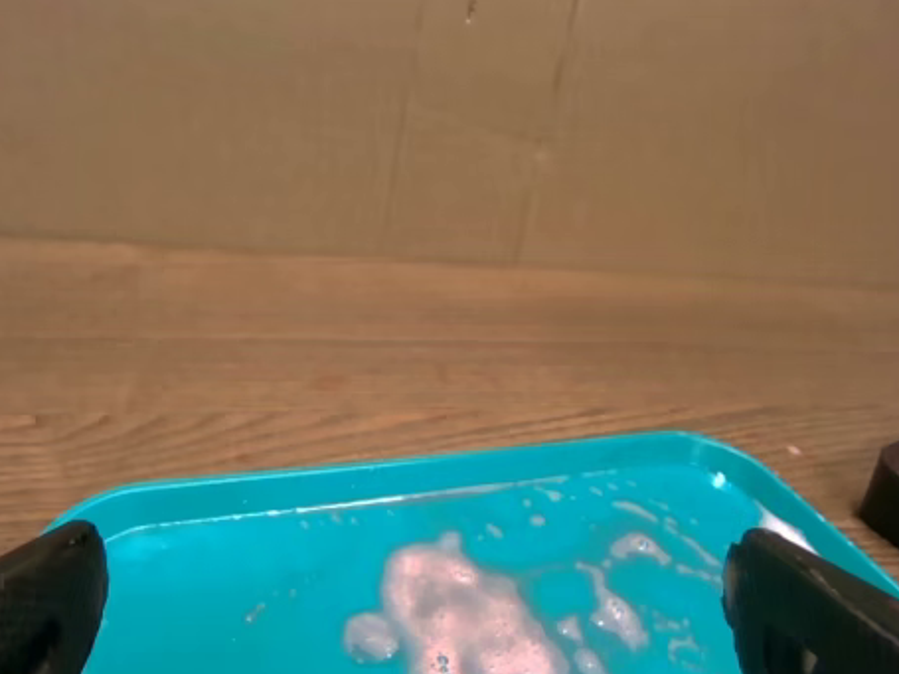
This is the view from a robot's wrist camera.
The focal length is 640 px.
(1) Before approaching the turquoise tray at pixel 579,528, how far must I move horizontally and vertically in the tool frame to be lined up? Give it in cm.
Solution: right 9 cm, down 18 cm
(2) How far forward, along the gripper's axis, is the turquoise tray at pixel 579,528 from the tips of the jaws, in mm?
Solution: approx. 197 mm
